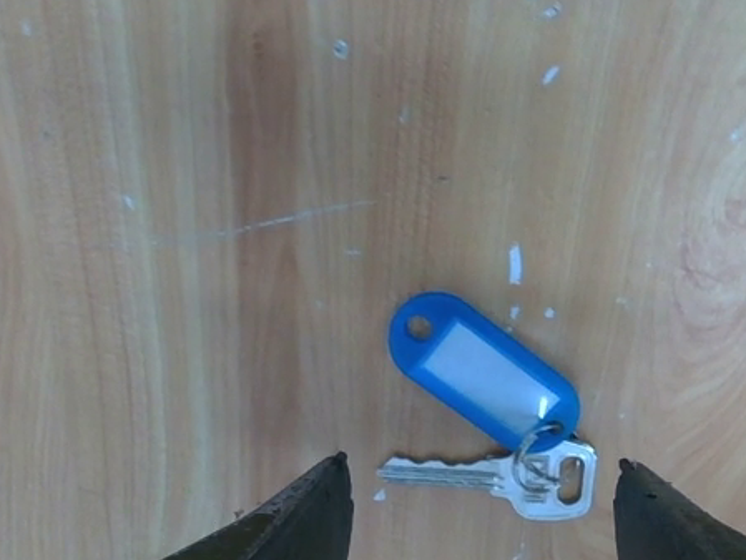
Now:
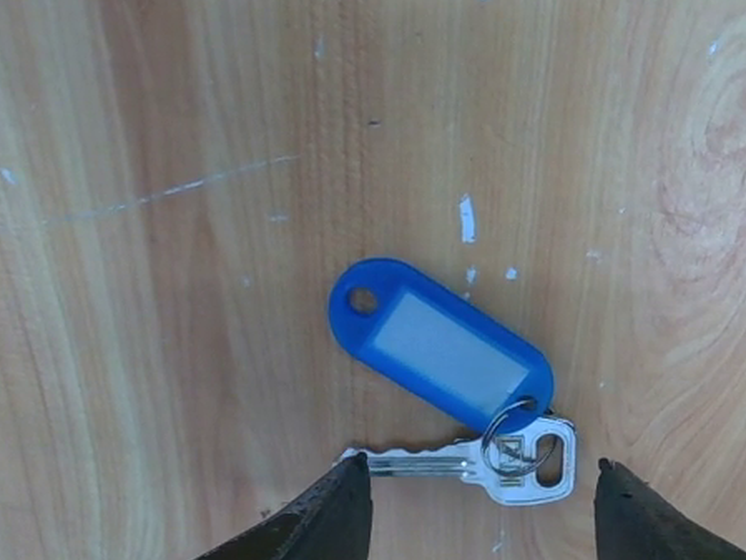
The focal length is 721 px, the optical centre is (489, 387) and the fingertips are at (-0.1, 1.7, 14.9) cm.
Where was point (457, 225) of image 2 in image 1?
[506, 268]
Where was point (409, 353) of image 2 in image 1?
[455, 376]
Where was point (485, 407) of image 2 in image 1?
[518, 429]
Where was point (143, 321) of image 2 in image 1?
[226, 333]
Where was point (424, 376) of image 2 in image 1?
[466, 397]
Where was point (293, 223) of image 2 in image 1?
[365, 257]
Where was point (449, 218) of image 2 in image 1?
[500, 262]
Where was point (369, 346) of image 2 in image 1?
[421, 368]
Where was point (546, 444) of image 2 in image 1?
[569, 465]
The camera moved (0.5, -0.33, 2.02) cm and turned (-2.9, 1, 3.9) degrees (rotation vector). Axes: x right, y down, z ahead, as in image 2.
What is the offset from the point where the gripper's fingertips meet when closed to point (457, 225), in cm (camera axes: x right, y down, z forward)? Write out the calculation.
Match in image 1: (506, 268)
Lens distortion: small
Without the rotation = (506, 268) rotated by (2.9, -1, -3.9) degrees = (484, 230)
Parallax in x = 484 - 457 = 27 px
Pixels from centre = 484 - 489 = -5 px
Depth = (focal length × move right - pixels from centre × move ahead) / parallax = (721 × 0.5 - (-5) × 2.02) / 27 = (360.5 - (-10.1)) / 27 = 370.6 / 27 = 13.7 cm
Right of the camera = (x - centre x) × depth / focal length = (457 - 489) × 13.7 / 721 = -0.6 cm
Down from the camera = (y - centre y) × depth / focal length = (225 - 387) × 13.7 / 721 = -3.1 cm
From the fingertips = (right, down, depth) - fingertips = (-0.6, -3.1, 13.7) - (-0.1, 1.7, 14.9) = (-0.5, -4.8, -1.2) cm
If I closed now, would that point be between the fingertips? no
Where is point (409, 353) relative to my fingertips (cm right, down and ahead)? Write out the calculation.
Match in image 1: (455, 376)
Lens distortion: small
Without the rotation = (455, 376) rotated by (2.9, -1, -3.9) degrees = (440, 342)
Parallax in x = 440 - 409 = 31 px
Pixels from centre = 440 - 489 = -49 px
Depth = (focal length × move right - pixels from centre × move ahead) / parallax = (721 × 0.5 - (-49) × 2.02) / 31 = (360.5 - (-98.98)) / 31 = 459.48 / 31 = 14.8 cm
Right of the camera = (x - centre x) × depth / focal length = (409 - 489) × 14.8 / 721 = -1.6 cm
Down from the camera = (y - centre y) × depth / focal length = (353 - 387) × 14.8 / 721 = -0.7 cm
From the fingertips = (right, down, depth) - fingertips = (-1.6, -0.7, 14.8) - (-0.1, 1.7, 14.9) = (-1.5, -2.4, -0.1) cm
If I closed now, would that point be between the fingertips? no
